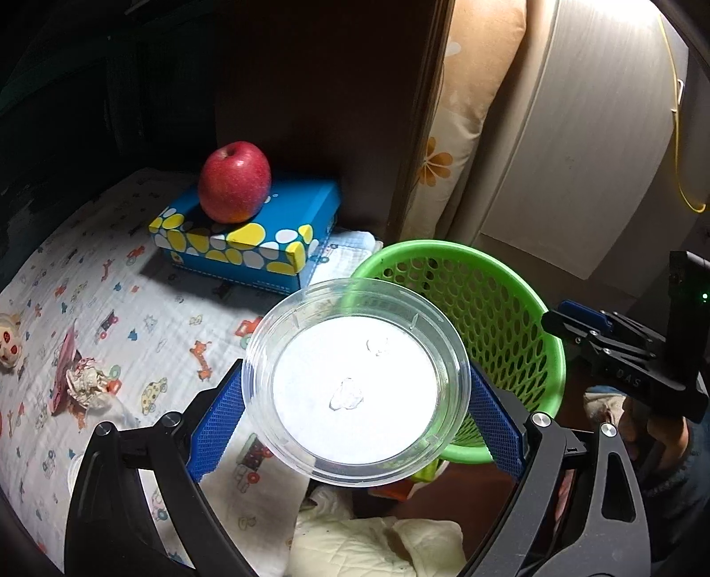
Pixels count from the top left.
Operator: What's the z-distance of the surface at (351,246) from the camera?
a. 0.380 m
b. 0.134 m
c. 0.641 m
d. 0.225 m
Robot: a
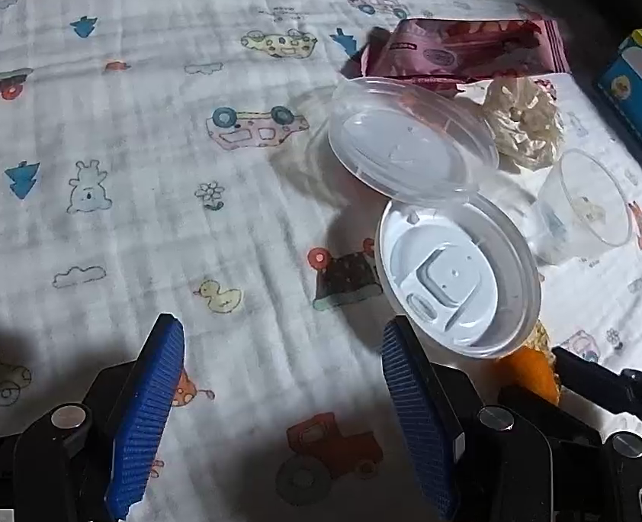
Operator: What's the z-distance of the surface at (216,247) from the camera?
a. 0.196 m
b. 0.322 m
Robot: a
